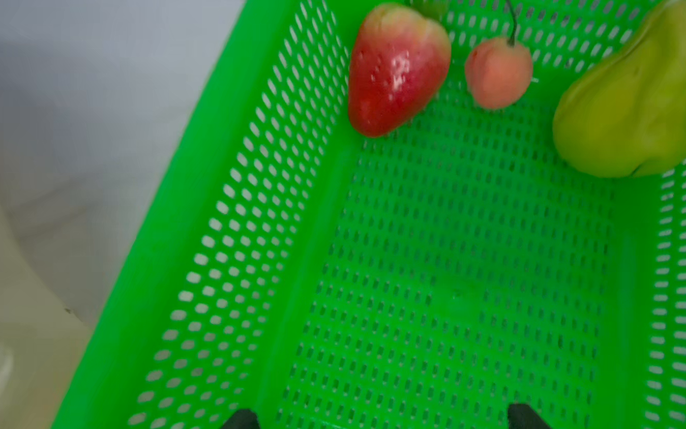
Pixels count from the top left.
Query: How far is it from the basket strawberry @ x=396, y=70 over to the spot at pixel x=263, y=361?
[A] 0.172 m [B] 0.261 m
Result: A
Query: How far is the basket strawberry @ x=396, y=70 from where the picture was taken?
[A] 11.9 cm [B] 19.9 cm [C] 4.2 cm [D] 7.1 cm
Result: B
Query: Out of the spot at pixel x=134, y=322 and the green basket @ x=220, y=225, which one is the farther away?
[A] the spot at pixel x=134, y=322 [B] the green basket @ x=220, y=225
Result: B
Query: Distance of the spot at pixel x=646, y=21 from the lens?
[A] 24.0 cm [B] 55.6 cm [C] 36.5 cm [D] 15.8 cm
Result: D
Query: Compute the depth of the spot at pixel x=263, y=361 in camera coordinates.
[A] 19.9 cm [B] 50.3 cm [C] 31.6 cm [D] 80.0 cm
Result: A
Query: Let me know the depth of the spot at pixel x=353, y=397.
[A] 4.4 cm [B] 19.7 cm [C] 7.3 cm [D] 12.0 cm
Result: B
